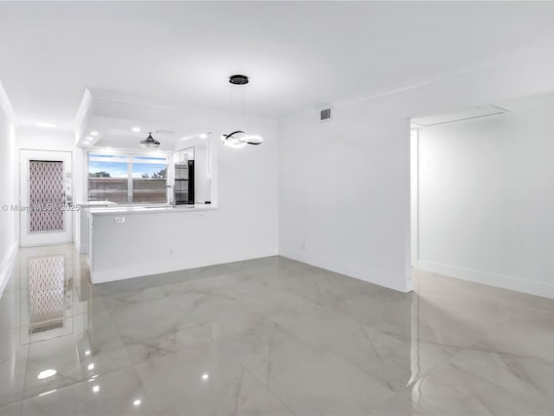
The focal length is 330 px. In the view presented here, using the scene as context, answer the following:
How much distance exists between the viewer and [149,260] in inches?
202

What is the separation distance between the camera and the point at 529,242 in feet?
14.7

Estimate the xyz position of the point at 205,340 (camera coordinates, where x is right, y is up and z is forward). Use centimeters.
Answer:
(-64, -117, 293)

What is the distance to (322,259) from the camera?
5.68 metres

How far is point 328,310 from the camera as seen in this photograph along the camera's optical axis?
374 cm

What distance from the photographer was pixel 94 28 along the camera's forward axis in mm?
2801

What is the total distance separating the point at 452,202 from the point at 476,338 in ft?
8.88

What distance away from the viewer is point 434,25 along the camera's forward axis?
2850 mm

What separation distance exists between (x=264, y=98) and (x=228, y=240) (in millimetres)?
2576

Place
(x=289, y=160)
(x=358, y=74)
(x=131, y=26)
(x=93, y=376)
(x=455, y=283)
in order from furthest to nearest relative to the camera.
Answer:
(x=289, y=160)
(x=455, y=283)
(x=358, y=74)
(x=131, y=26)
(x=93, y=376)

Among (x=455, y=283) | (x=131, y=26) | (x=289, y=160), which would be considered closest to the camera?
(x=131, y=26)

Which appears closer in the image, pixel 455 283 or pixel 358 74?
pixel 358 74

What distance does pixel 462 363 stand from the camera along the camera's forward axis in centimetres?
262

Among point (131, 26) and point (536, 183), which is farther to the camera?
point (536, 183)

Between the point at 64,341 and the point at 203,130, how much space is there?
3753 mm

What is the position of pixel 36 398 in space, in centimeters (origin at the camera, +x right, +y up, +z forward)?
(-153, -122, 207)

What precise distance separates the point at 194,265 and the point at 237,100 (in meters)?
2.79

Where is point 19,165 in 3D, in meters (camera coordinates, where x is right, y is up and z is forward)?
(-5.83, 0.96, 7.34)

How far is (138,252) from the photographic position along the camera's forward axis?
5.03 meters

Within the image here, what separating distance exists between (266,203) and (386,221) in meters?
2.54

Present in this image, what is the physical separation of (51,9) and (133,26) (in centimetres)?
59

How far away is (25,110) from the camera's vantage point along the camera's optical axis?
5.82 meters

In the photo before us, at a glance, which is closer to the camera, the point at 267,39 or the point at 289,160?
the point at 267,39
